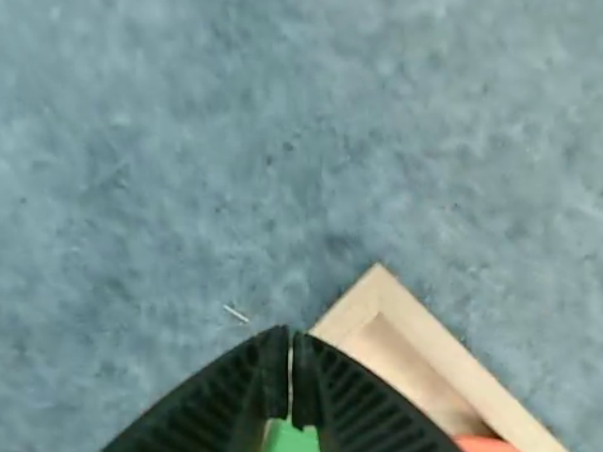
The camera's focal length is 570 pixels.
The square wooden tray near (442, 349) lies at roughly 15.1 centimeters from the camera.
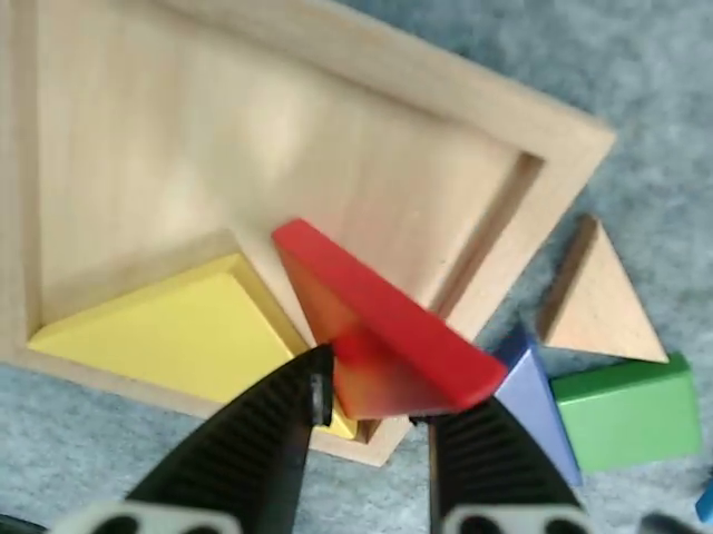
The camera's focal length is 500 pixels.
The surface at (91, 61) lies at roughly 10.1 centimeters from the camera.
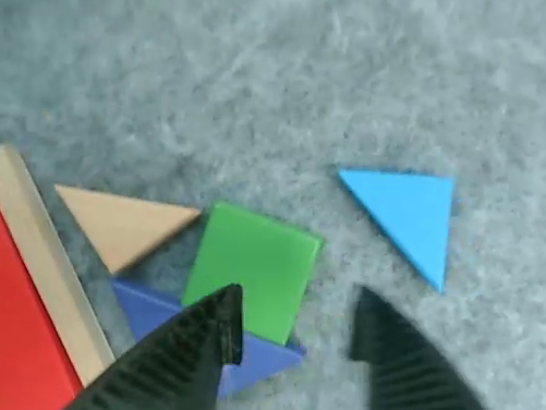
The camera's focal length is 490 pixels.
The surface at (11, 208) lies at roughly 15.8 centimeters from the camera.
